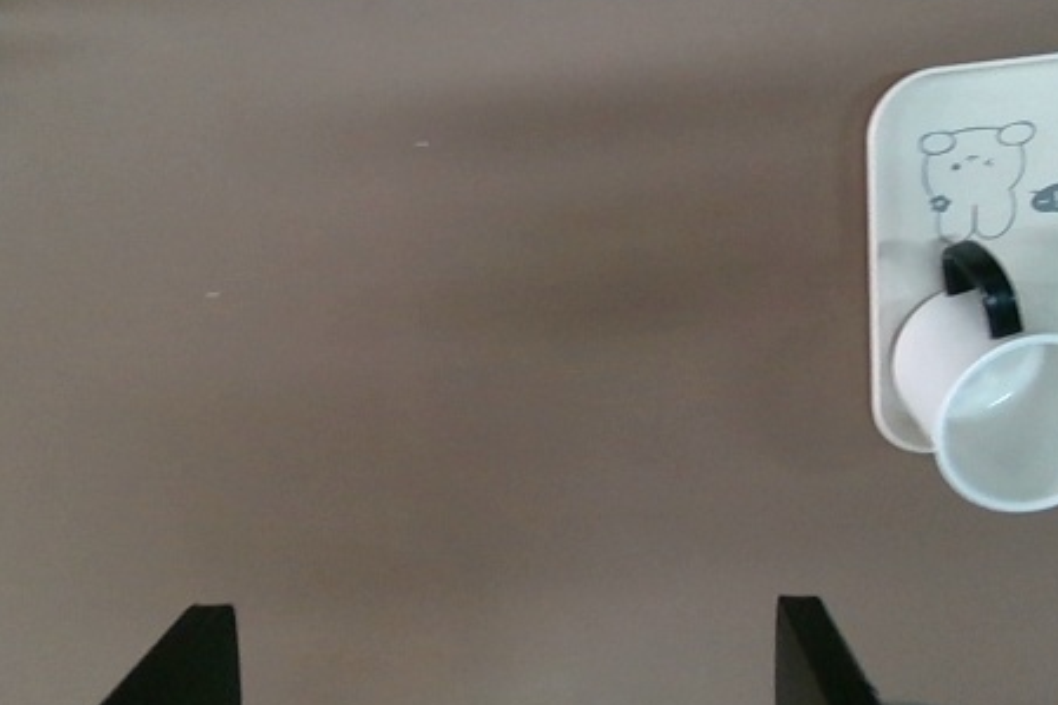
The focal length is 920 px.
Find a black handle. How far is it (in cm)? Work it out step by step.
Location: (969, 265)
Endpoints: (946, 251), (1021, 322)
Size in pixels = √((1021 - 946)² + (322 - 251)²) = 103 px
Actual size ≈ 5.2 cm
Depth = focal length · actual size / size in pixels = 920 · 5.2 / 103 = 46.4 cm
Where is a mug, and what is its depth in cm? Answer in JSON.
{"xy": [1026, 413], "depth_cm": 50.5}
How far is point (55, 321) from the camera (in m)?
0.508
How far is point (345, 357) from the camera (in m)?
0.515
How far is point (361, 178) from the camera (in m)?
0.480
